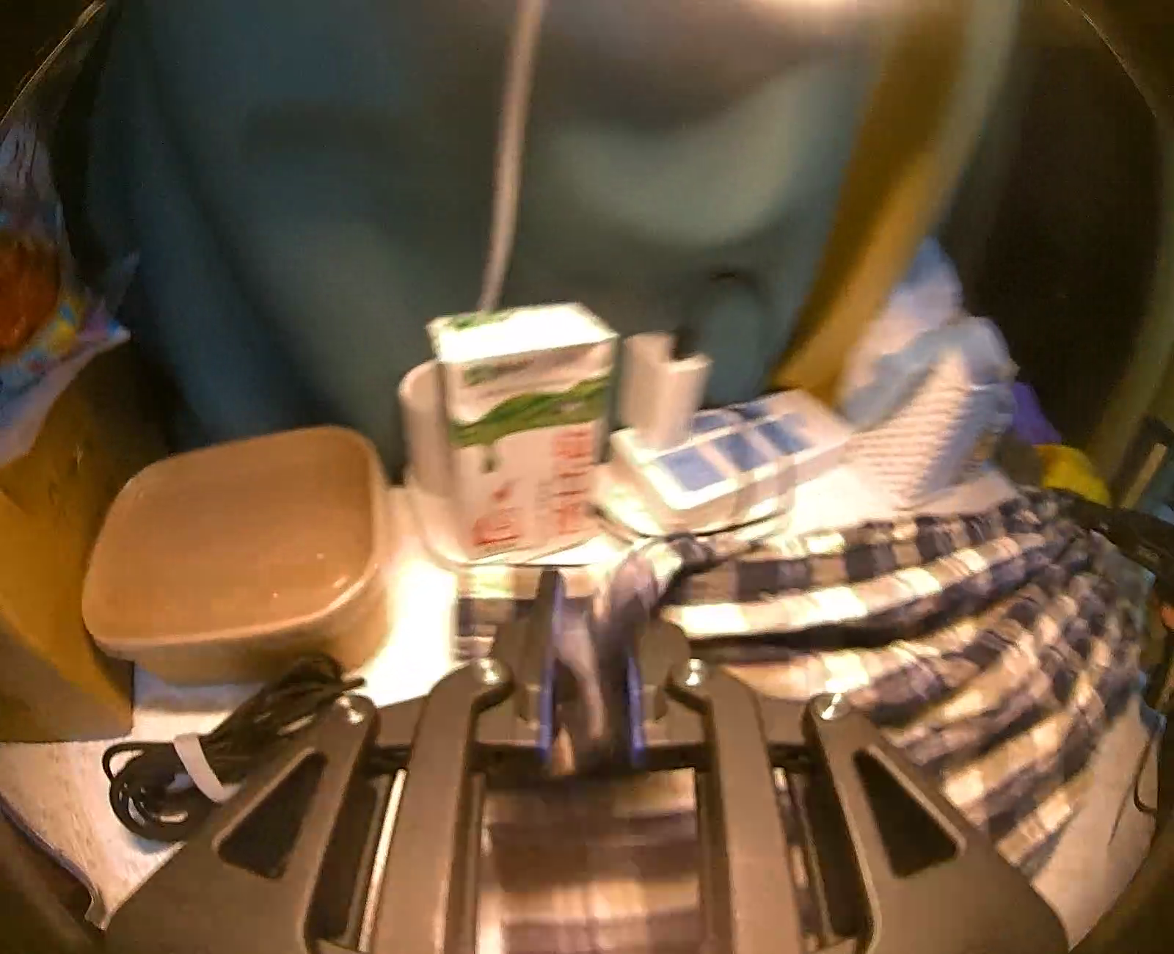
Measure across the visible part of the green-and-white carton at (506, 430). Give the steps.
True size ≈ 6.3 cm
Edges: (448, 438), (606, 419)
Size in pixels = √((606 − 448)² + (438 − 419)²) = 159 px
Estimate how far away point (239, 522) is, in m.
0.185
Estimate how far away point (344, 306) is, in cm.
17.1
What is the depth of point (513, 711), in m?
0.072
